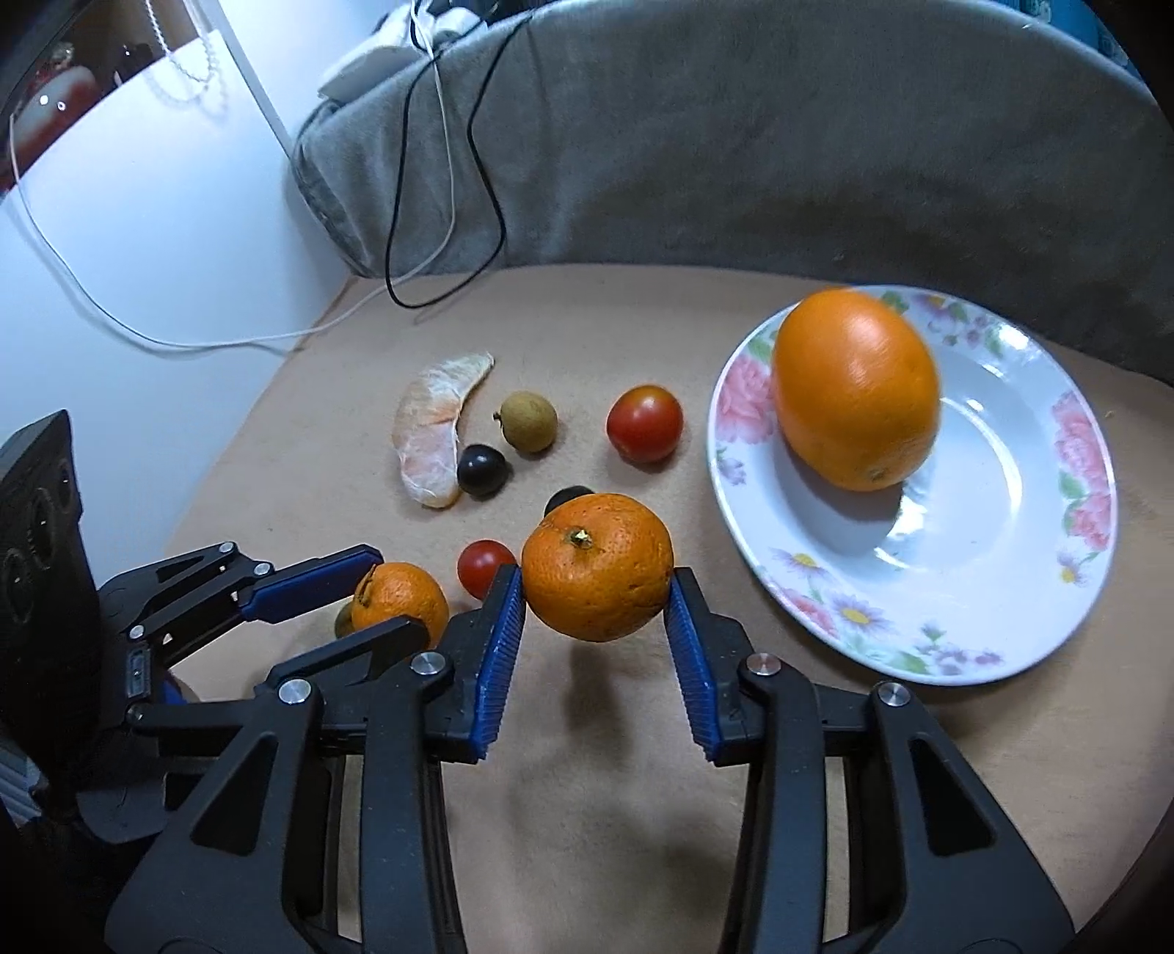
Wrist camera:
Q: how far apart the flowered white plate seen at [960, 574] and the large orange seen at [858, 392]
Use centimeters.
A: Estimated: 7.9 cm.
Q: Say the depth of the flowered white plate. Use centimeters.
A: Estimated at 11.6 cm.
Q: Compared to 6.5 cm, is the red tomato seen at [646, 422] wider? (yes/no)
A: No
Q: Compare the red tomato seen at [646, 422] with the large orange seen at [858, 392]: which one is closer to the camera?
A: That's the large orange.
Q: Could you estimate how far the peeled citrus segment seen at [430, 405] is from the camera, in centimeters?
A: Roughly 23.2 cm.
